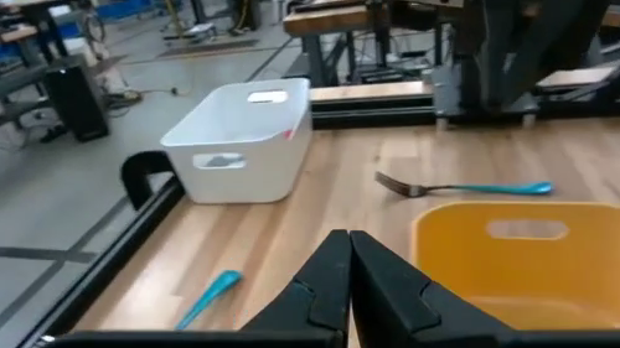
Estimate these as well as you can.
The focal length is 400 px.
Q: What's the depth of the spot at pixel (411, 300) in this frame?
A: About 6.6 cm
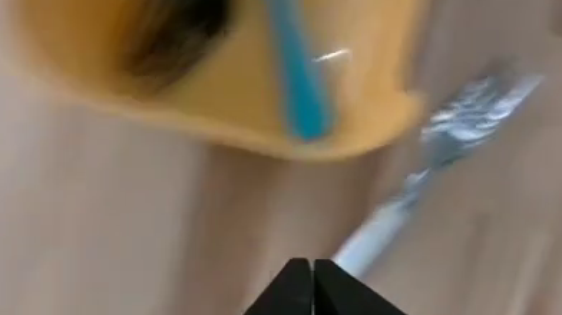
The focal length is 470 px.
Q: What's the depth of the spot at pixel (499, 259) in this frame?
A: About 22.7 cm
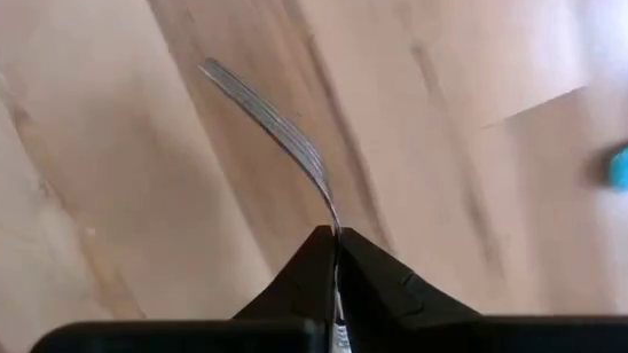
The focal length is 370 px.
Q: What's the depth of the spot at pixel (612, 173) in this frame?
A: About 14.9 cm
